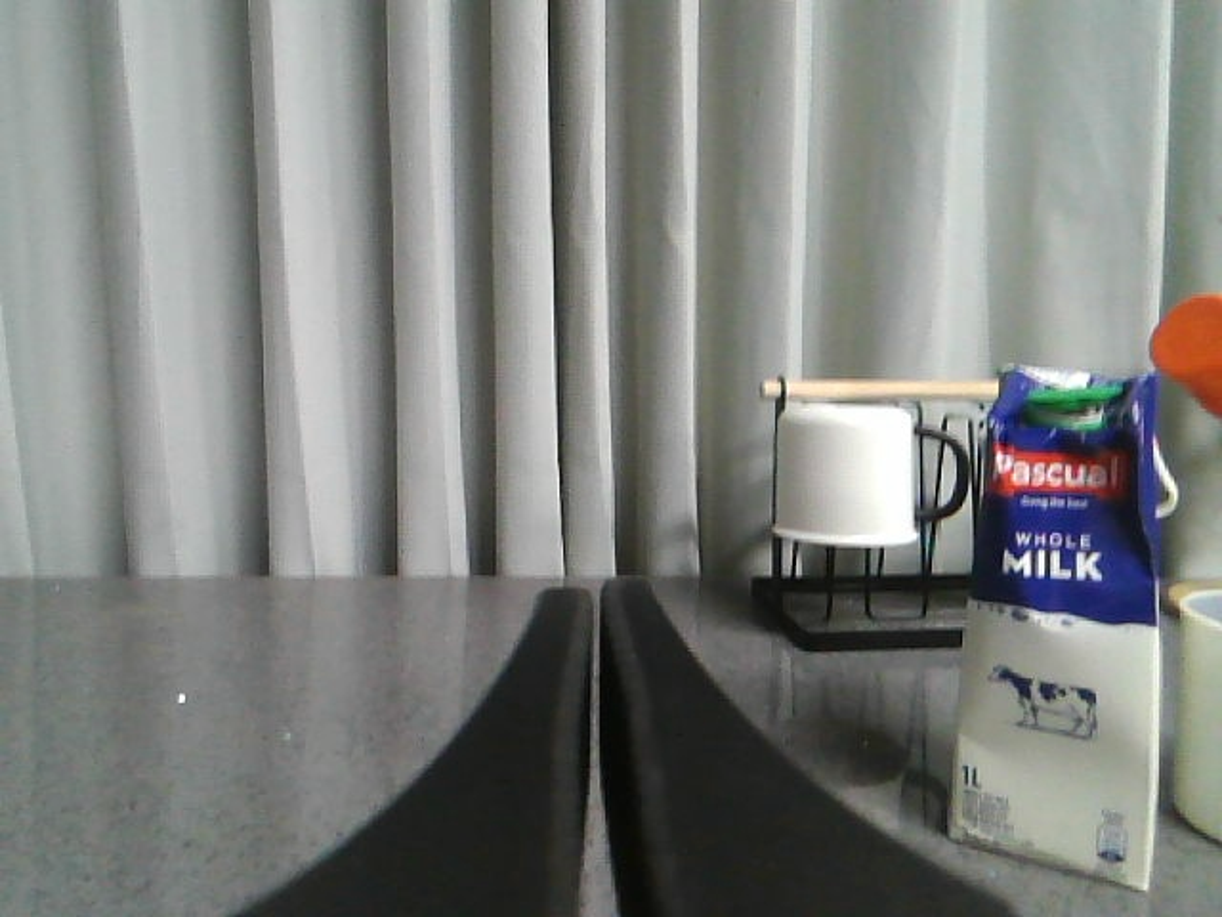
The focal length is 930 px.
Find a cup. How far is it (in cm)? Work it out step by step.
Location: (846, 457)
Opposite edges: (870, 544), (874, 405)
Apparent span = √((874 - 870)² + (544 - 405)²) = 139 px
Actual span ≈ 9.0 cm
Distance from the camera = focal length × actual span / apparent span = 930 × 9.0 / 139 = 60.2 cm
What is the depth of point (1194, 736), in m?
0.413
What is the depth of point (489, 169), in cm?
77.7
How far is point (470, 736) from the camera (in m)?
0.080
